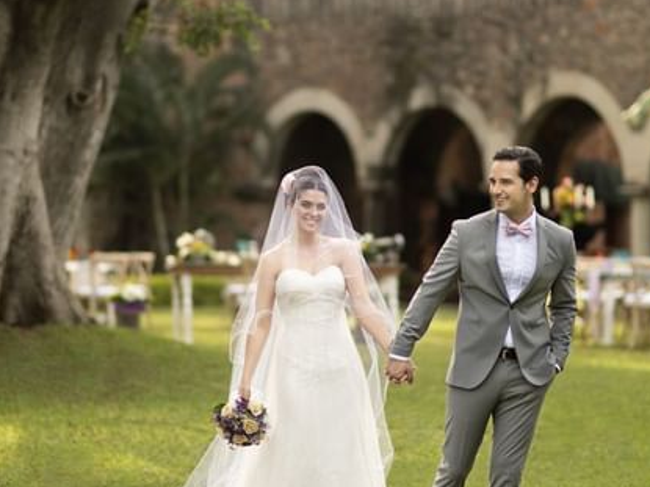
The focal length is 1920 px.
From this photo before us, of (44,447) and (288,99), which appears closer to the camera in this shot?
(44,447)

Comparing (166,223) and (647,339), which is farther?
(166,223)

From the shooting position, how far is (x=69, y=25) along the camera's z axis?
16423mm

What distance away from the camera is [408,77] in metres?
31.2

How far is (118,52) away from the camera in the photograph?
17.7 m

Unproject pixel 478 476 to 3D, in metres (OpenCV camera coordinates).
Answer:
(0.90, 1.36, 11.20)

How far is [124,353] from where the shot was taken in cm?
1592

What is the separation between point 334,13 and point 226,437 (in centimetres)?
2451

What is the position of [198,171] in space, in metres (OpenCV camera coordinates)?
(-2.12, -1.20, 32.08)

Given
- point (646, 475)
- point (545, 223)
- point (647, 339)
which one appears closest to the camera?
point (545, 223)

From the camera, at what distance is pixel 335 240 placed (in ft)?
26.8

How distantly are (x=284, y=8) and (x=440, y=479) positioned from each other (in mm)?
25380

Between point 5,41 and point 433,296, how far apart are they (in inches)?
349

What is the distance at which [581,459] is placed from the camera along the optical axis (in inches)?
463

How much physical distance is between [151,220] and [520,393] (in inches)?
1014

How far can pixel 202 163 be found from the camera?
32049 mm

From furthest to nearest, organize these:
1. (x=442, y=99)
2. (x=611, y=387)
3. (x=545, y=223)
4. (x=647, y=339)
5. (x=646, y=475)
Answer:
(x=442, y=99), (x=647, y=339), (x=611, y=387), (x=646, y=475), (x=545, y=223)

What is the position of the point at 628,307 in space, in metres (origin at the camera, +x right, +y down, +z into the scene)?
(3.37, 0.71, 21.25)

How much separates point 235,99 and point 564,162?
583cm

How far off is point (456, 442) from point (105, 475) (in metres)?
3.82

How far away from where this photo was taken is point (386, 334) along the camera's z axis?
8054 millimetres

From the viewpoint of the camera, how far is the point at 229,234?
32.4 meters

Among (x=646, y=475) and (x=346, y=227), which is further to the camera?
(x=646, y=475)
